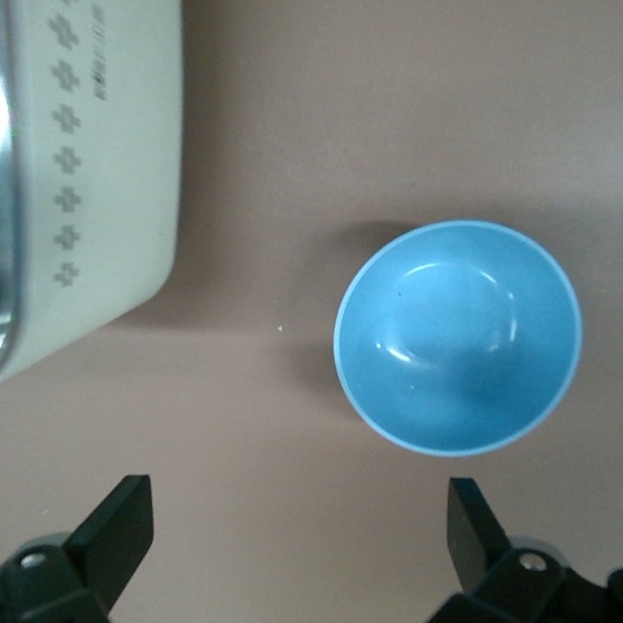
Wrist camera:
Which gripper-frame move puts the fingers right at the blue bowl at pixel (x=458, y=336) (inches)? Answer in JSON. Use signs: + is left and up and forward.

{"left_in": -4, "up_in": 1, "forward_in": 6}

